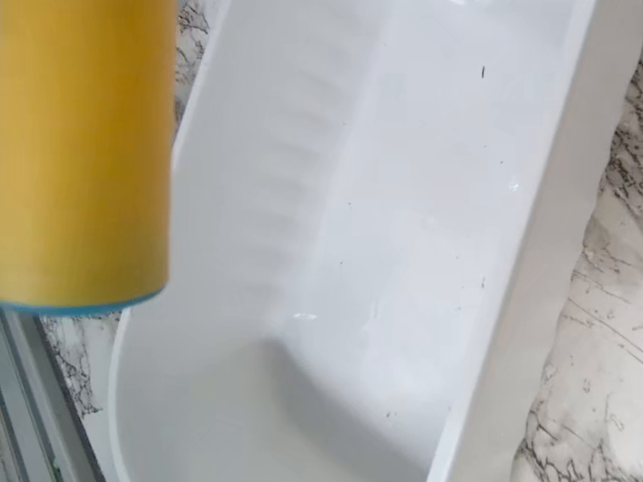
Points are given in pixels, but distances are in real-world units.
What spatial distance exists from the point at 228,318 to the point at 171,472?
2.41 inches

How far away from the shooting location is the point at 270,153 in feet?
0.898

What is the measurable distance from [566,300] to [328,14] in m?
0.160

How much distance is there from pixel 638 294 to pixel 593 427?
43 millimetres

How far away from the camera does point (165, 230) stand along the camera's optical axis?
0.360 feet

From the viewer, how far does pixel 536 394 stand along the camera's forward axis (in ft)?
0.612

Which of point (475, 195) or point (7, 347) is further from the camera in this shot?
point (7, 347)

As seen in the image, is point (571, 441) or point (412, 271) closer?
point (571, 441)

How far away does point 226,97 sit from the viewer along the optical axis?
261 mm

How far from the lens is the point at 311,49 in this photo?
26.7cm

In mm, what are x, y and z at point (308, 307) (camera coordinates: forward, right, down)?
(280, -3, 28)

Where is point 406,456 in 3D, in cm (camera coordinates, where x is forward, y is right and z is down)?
(22.6, 3.4, 7.7)

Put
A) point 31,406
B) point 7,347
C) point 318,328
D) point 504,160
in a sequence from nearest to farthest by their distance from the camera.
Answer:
point 504,160 → point 318,328 → point 31,406 → point 7,347

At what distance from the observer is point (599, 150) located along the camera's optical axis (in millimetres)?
164

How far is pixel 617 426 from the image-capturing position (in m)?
0.166

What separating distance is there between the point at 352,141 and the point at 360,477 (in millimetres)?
133

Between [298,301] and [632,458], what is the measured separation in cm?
16.4

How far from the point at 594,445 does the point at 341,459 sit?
110 mm

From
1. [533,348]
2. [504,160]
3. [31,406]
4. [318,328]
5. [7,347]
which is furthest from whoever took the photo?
[7,347]

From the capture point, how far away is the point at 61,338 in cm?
46.0

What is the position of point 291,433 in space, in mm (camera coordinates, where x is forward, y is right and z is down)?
(269, -9, 76)

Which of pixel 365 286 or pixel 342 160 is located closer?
pixel 365 286

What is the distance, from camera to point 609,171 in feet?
0.572
